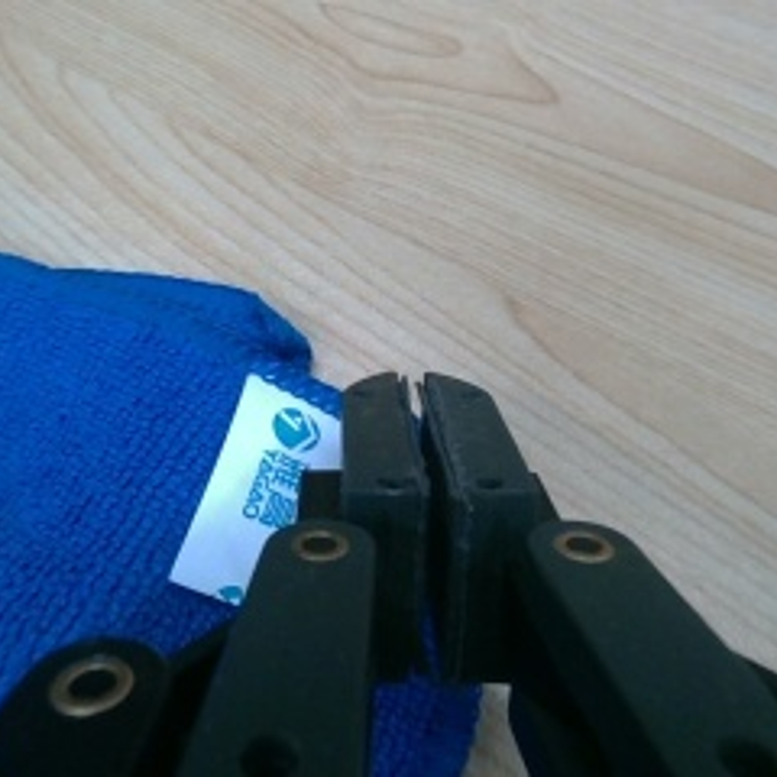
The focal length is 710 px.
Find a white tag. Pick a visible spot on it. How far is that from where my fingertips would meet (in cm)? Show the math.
Where the fingertips would meet: pixel (407, 428), depth ≈ 11.2 cm
White tag: pixel (283, 441), depth ≈ 9.6 cm
Forward = object depth - fingertip depth = 9.6 - 11.2 = -1.6 cm
Right of the fingertips ≈ -1.8 cm
Down from the fingertips ≈ 0.1 cm
Total distance = √(forward² + right² + down²) = √((-1.6)² + (-1.8)² + 0.1²) = 2.4 cm
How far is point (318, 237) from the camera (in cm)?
13.7
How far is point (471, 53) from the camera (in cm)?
15.7
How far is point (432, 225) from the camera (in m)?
0.14
